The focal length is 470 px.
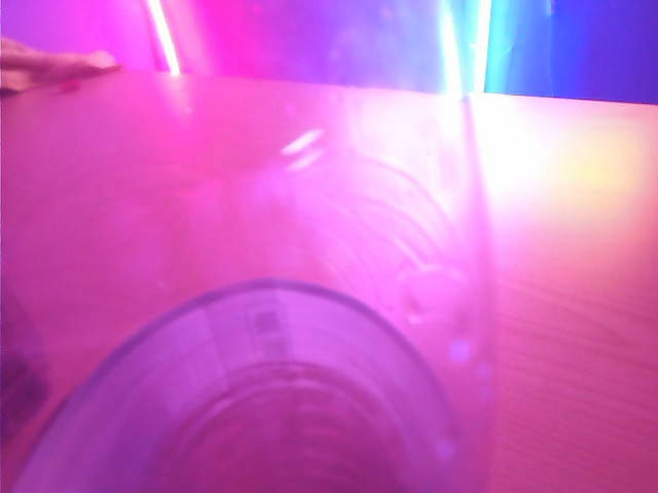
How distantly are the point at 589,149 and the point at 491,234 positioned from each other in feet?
0.580

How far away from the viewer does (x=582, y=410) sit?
0.686 feet

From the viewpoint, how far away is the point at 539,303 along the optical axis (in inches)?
10.58

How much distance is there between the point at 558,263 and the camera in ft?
0.975

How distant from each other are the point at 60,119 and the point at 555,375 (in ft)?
2.295

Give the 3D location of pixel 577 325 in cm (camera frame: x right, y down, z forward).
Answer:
(13.0, 4.3, 25.2)

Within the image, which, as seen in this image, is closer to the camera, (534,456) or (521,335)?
(534,456)

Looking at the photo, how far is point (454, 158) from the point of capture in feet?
1.468

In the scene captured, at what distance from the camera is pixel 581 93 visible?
5.134 ft

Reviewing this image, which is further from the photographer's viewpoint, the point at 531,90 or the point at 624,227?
the point at 531,90

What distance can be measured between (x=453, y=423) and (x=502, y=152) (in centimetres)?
30.2

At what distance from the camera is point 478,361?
0.242 meters

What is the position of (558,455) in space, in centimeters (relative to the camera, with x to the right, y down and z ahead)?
(9.2, 8.6, 19.3)

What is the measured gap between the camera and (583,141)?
0.447 meters

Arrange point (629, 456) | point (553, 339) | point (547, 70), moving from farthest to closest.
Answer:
1. point (547, 70)
2. point (553, 339)
3. point (629, 456)

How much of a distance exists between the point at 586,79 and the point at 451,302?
1.567 metres

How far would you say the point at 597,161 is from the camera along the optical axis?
1.342 ft

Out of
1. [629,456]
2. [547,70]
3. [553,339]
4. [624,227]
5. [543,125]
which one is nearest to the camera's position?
[629,456]

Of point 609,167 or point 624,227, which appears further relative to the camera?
point 609,167

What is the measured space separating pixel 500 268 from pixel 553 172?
15.3cm

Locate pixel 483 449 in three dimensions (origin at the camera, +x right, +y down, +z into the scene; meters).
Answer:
(0.063, 0.086, 0.199)

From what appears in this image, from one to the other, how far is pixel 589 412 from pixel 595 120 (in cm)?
38.1

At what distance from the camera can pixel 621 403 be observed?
210mm
